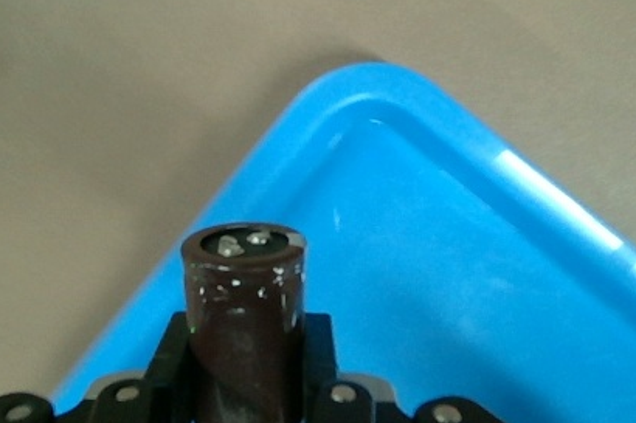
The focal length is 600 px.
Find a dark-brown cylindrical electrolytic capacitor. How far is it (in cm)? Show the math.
Pixel: (245, 361)
Edges: (197, 363), (303, 363)
Span in the image = 303 - 197 = 106 px
True span ≈ 2.4 cm
Distance from the camera = focal length · true span / span in the image = 600 · 2.4 / 106 = 13.6 cm
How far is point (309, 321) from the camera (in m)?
0.15
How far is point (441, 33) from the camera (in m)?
0.25
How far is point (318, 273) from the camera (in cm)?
26.4
